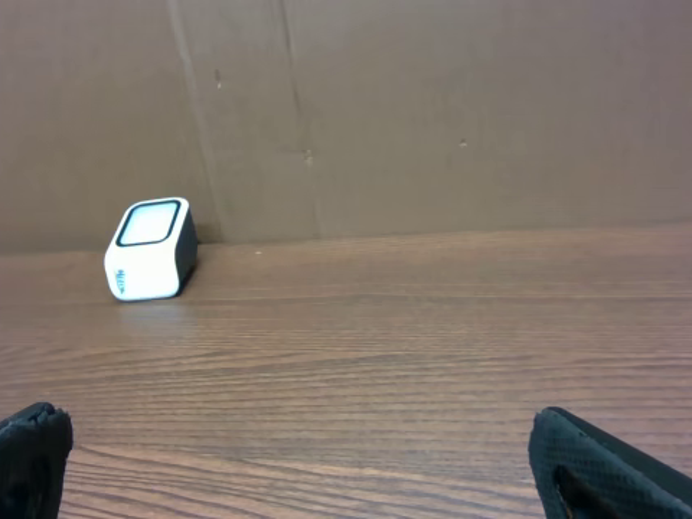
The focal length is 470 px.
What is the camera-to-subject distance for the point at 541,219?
59.9 cm

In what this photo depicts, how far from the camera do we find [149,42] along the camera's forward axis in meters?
0.575

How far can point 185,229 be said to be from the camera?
57.3 cm

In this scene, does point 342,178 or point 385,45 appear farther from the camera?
point 342,178

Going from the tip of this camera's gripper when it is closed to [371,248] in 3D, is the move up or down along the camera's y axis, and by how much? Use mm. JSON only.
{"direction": "up", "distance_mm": 48}

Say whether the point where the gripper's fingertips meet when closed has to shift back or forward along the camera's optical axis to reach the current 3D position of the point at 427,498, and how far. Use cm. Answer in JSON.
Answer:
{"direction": "forward", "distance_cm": 19.0}

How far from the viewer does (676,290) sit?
1.481 ft

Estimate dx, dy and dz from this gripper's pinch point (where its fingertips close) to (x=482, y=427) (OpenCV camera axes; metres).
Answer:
(0.100, 0.081, 0.234)

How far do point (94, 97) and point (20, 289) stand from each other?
11.44 inches

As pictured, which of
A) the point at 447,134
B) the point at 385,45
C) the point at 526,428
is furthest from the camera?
the point at 447,134

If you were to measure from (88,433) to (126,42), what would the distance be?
48.3cm

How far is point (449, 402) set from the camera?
0.352m

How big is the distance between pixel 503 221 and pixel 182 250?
15.88 inches

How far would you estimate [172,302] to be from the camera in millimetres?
541

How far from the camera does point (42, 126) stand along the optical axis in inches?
26.09

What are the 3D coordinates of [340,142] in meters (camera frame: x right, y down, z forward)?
(-0.008, -0.149, 0.596)

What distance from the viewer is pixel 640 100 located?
0.522 meters

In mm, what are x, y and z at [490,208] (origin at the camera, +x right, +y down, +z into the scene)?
(180, -64, 603)

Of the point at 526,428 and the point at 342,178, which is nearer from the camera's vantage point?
the point at 526,428

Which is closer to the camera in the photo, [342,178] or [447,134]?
[447,134]

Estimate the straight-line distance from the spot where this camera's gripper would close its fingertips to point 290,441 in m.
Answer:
0.259

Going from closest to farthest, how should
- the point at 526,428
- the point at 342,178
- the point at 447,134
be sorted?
the point at 526,428
the point at 447,134
the point at 342,178

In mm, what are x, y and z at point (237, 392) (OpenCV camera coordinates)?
(-92, 112, 386)

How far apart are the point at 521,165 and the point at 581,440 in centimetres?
53.8

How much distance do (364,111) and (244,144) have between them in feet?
0.546

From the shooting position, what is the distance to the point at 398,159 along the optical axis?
23.38 inches

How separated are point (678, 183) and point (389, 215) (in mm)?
326
